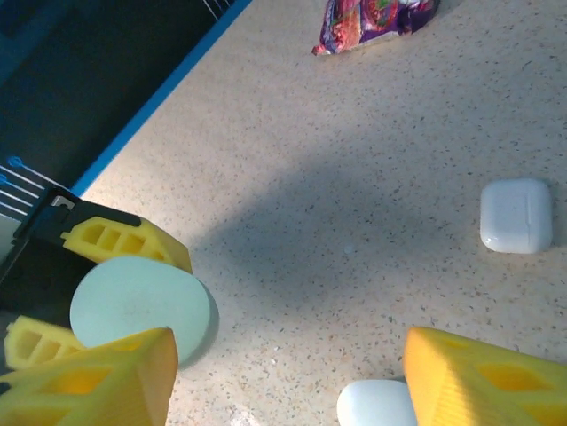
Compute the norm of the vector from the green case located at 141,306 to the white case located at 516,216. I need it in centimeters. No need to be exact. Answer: 25
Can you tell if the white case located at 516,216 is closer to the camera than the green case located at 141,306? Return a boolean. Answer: false
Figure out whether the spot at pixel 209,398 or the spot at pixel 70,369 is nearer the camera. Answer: spot at pixel 70,369
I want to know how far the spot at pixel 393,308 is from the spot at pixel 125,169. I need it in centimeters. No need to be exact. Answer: 47
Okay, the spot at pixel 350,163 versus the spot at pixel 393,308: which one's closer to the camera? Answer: spot at pixel 393,308
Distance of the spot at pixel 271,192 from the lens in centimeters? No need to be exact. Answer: 40
